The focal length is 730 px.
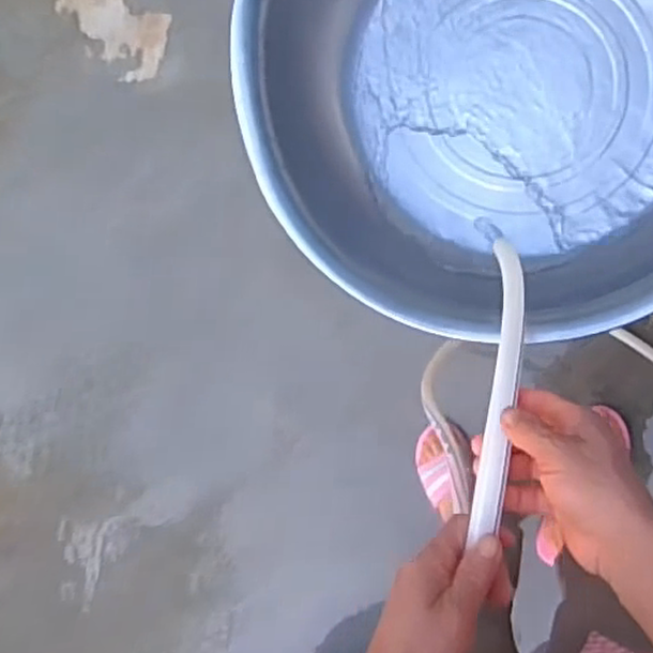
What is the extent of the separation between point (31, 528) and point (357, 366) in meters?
0.784

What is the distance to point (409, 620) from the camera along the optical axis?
0.461m

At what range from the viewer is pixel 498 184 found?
785 mm

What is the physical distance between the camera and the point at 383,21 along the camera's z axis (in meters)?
0.803

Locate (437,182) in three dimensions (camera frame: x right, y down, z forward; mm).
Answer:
(124, -163, 805)

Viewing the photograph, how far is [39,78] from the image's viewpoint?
1552 mm

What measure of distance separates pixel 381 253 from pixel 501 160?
17.7 cm

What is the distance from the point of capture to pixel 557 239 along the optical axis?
77.0 centimetres

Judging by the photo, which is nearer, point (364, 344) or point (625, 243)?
point (625, 243)

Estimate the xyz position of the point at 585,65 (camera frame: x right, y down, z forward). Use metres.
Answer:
(0.286, -0.289, 0.744)

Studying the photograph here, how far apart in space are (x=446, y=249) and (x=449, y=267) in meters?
0.024

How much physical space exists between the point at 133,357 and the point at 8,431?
0.329 m

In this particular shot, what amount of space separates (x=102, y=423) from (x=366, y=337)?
1.927 feet

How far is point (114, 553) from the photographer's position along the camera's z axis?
1.758 metres

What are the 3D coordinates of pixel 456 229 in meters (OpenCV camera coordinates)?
(0.144, -0.108, 0.795)

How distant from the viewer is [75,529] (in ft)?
5.831

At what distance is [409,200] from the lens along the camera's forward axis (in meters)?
0.809

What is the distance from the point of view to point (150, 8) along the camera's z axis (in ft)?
4.788

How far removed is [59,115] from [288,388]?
27.93 inches
